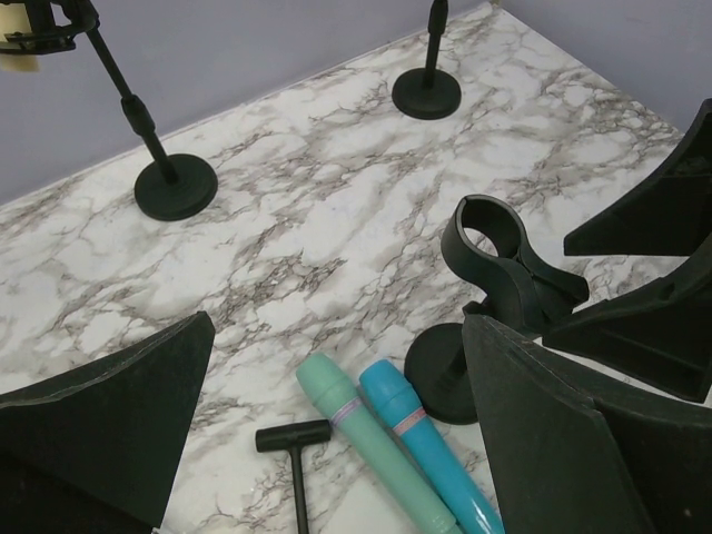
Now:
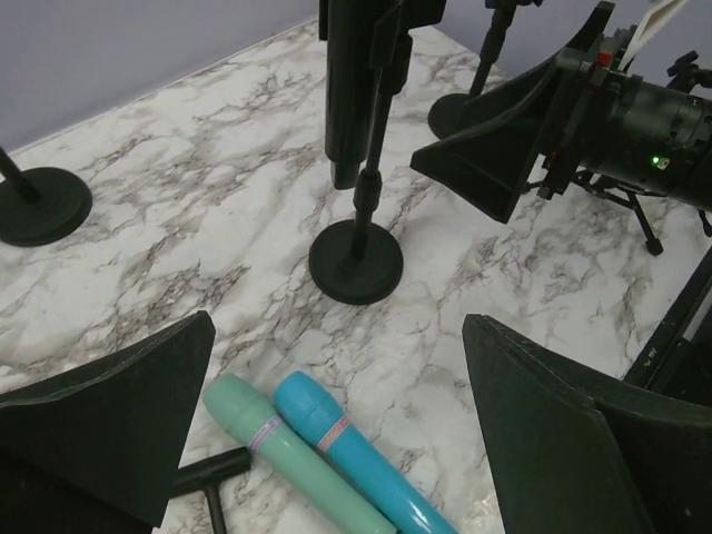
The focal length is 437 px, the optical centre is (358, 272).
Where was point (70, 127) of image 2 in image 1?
[205, 119]
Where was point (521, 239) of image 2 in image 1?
[615, 265]
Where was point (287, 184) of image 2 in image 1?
[388, 186]
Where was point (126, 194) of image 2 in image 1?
[245, 182]
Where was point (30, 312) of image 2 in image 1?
[162, 276]
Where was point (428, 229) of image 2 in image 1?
hidden
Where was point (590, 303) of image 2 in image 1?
hidden
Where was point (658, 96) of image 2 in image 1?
moved
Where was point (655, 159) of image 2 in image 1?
out of view
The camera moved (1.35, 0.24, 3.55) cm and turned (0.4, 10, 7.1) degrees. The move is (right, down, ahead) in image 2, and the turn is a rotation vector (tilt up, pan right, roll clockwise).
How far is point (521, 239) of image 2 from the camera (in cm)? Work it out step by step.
Same point in image 1: (615, 265)
Lens distortion: small
Corrected for the turn = (615, 265) rotated by (-0.4, -10, -7.1) degrees = (519, 244)
Parallax in y = 244 - 239 = 5 px, too small to triangulate
Depth by eye ≈ 55.4 cm
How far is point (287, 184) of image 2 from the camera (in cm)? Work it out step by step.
Same point in image 1: (388, 186)
Lens distortion: small
Corrected for the turn = (388, 186) rotated by (-0.4, -10, -7.1) degrees = (301, 190)
Parallax in x = 301 - 287 = 14 px
Pixels from centre = 301 - 358 = -57 px
Depth = (focal length * move right - pixels from centre * move ahead) / parallax = (437 * 1.35 - (-57) * 3.55) / 14 = (589.95 - (-202.35)) / 14 = 792.3 / 14 = 56.6 cm
